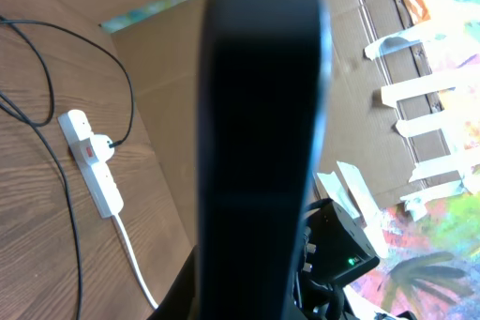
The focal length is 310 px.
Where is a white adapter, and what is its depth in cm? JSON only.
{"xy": [89, 144], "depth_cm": 52.7}
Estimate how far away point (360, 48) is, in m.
0.880
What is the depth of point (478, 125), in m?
0.867
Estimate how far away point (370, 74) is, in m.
0.883
